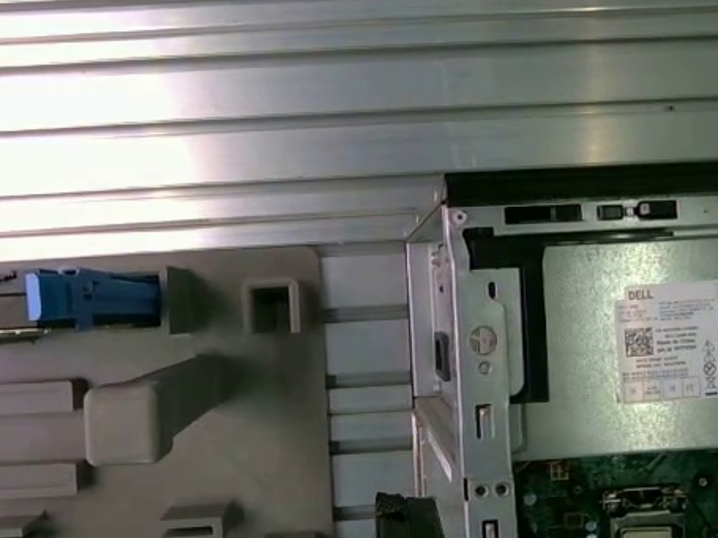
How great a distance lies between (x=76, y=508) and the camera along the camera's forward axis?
1.200 feet

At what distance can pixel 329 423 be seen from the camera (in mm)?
373

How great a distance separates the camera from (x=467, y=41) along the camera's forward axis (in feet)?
1.273

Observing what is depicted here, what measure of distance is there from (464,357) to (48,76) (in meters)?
0.325

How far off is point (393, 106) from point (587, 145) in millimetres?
123

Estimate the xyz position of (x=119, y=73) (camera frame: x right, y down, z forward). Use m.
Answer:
(-0.147, -0.120, 0.386)

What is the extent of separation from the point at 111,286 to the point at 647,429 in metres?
0.224

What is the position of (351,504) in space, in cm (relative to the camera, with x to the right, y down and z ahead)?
(-0.5, 14.1, 37.2)

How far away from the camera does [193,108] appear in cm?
38.5

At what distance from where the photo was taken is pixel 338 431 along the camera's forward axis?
37.5 cm

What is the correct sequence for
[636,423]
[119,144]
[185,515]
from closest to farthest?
[636,423] → [185,515] → [119,144]

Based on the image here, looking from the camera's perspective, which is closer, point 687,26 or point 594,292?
point 594,292

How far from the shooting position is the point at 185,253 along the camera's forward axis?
0.377 meters

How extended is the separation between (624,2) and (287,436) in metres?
0.341

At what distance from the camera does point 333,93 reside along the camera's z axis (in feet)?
1.266

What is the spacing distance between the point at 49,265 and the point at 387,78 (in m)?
0.234

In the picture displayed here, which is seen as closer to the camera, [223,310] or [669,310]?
[669,310]

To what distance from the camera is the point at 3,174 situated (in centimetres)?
38.2

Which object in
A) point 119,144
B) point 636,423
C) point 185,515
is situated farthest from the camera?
point 119,144

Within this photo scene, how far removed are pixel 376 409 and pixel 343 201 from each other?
12.8cm

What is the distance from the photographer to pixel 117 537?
365mm

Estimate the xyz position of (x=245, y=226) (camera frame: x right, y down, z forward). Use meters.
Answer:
(-0.069, -0.026, 0.381)

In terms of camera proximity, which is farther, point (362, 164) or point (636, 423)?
point (362, 164)
